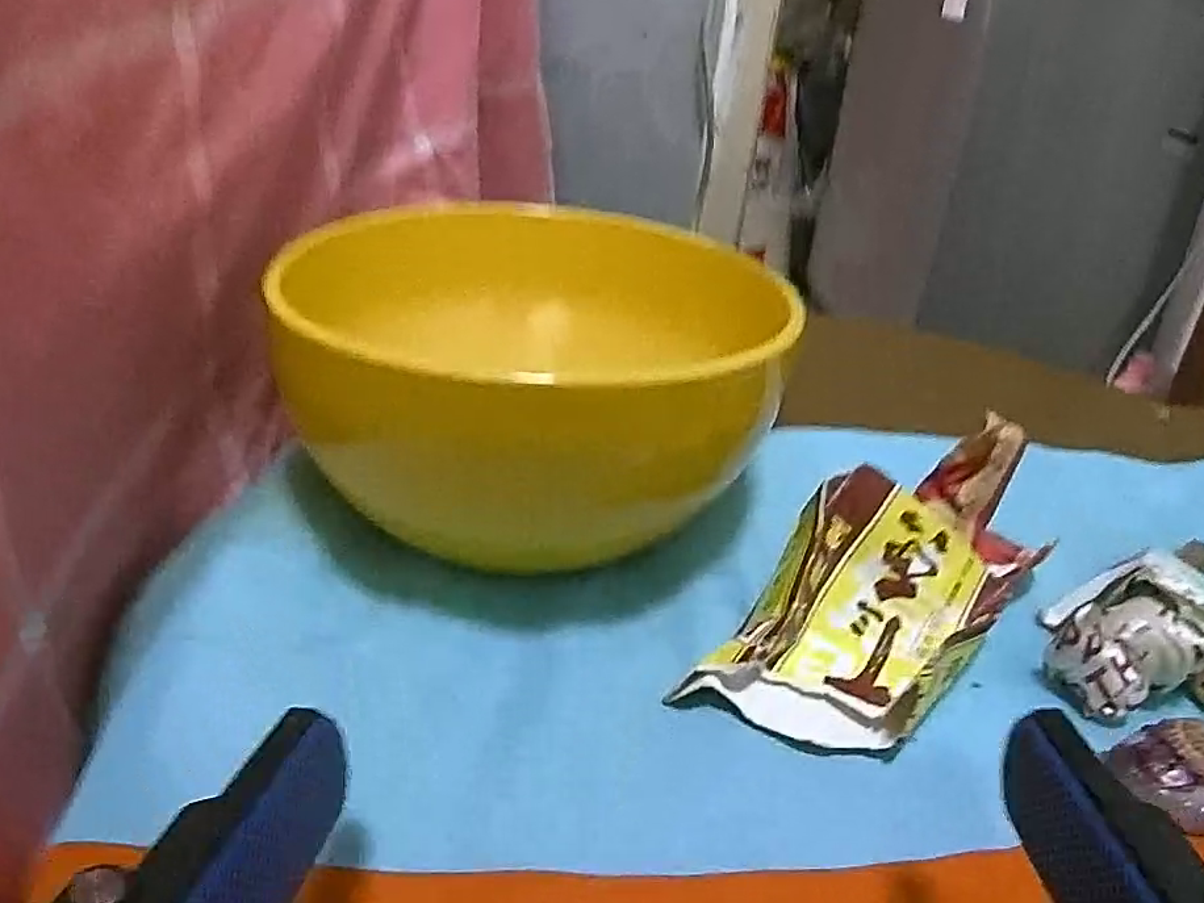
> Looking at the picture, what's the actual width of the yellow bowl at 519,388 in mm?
111
